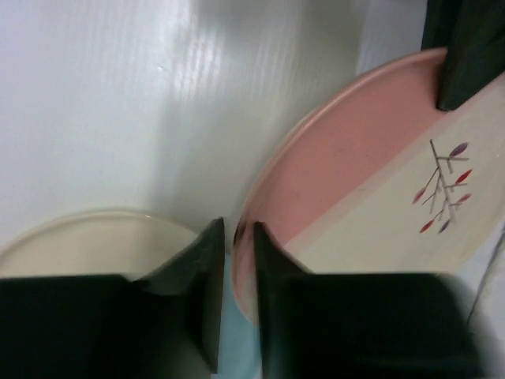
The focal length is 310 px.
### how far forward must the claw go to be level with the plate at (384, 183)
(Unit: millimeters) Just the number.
49

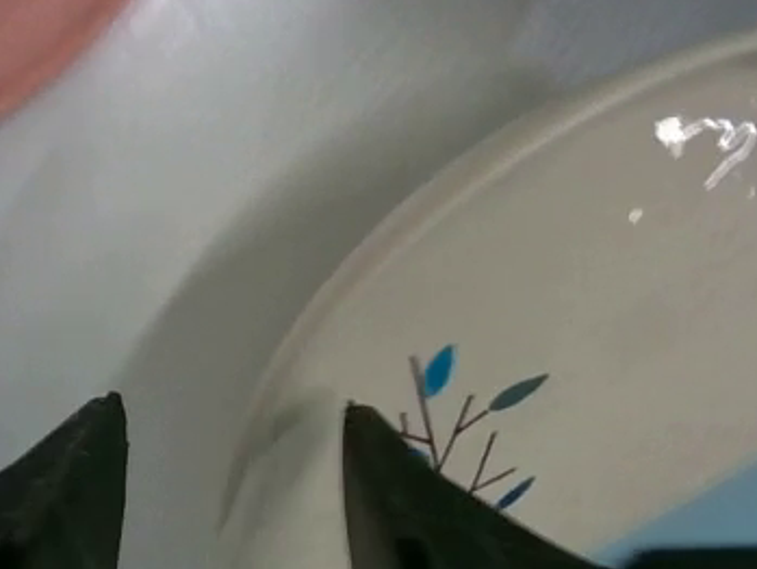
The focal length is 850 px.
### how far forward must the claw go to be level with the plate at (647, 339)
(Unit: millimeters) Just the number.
35

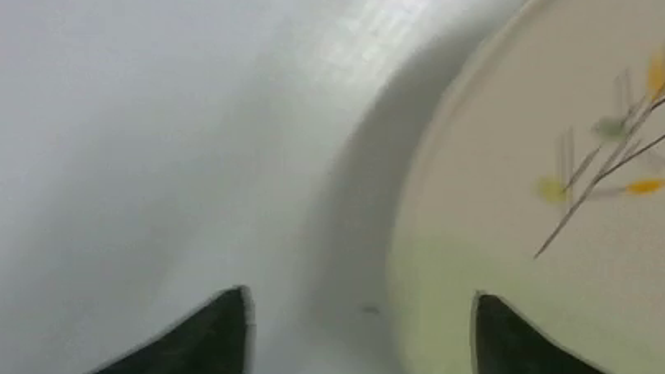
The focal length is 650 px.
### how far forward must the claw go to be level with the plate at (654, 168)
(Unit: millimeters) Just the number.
68

